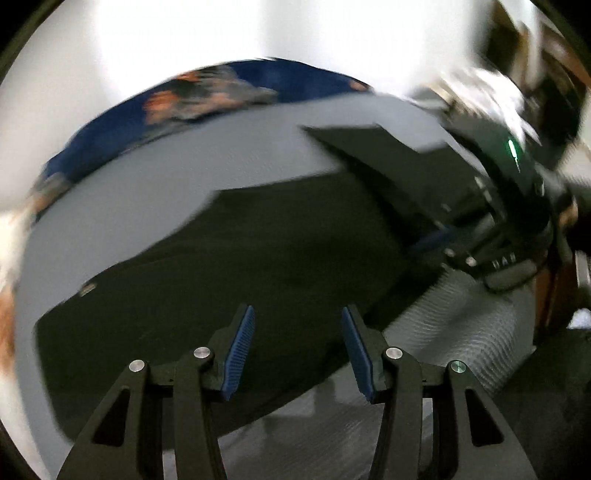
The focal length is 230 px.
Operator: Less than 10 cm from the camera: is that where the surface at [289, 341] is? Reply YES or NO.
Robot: NO.
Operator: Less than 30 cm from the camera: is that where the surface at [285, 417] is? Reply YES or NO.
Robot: YES.
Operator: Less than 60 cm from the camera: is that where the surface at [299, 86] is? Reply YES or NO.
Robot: YES.
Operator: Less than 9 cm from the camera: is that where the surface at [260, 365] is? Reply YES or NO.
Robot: NO.
